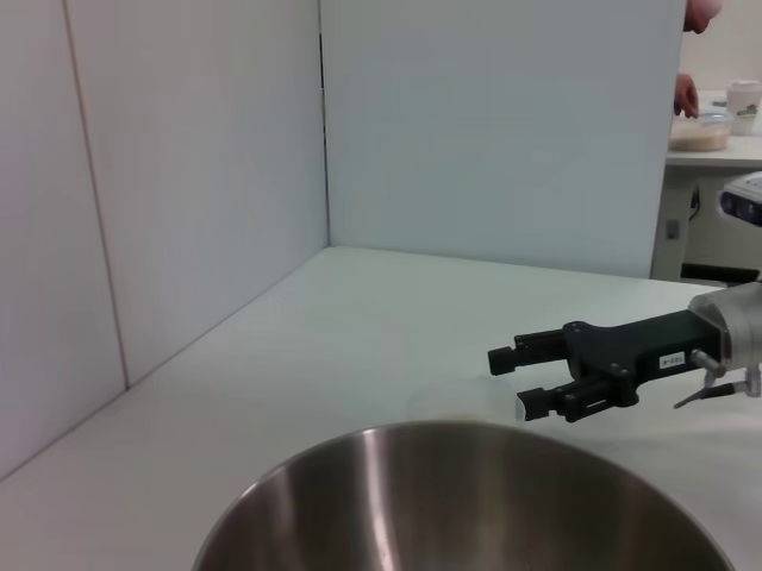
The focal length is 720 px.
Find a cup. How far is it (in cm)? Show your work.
Location: (744, 94)
Opposite edges: (744, 81), (744, 135)
Size in pixels = 135 - 81 = 54 px
Real size ≈ 13.3 cm
Depth = focal length × real size / size in pixels = 720 × 13.3 / 54 = 177.3 cm
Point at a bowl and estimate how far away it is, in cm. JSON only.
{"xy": [417, 496], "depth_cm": 40.3}
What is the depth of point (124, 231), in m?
0.585
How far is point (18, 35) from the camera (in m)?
0.469
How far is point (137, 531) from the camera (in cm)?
45.6
